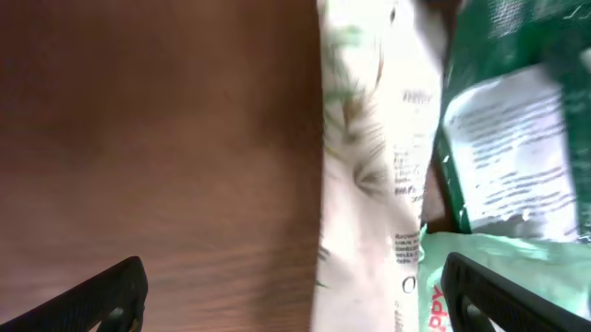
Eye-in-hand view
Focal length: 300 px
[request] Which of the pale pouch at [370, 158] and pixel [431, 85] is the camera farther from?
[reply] pixel [431, 85]
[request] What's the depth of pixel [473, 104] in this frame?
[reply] 14.3 centimetres
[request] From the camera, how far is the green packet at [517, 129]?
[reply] 14.3 centimetres
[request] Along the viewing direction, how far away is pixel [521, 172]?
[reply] 14.7 centimetres
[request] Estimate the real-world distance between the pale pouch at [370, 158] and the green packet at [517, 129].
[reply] 8.9 centimetres
